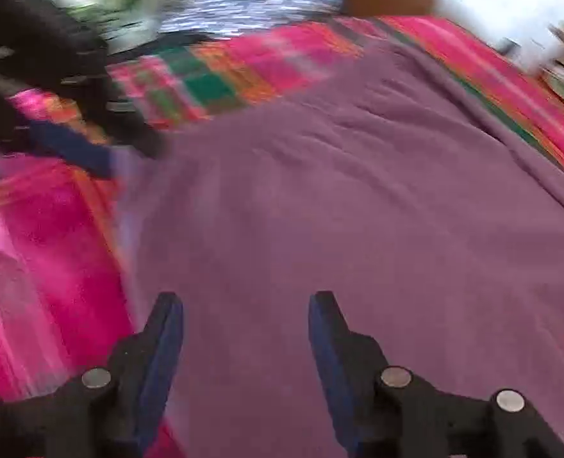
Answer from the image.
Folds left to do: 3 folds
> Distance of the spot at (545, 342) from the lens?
Roughly 19.5 cm.
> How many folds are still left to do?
3 folds
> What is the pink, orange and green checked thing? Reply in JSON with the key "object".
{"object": "plaid cloth"}
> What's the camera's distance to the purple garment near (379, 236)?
Roughly 22.0 cm.
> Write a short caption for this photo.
A robot gripper holds the edge of a piece of purple fabric spread over a bright plaid cloth.
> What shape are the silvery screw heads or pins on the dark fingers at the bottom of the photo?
They are round.
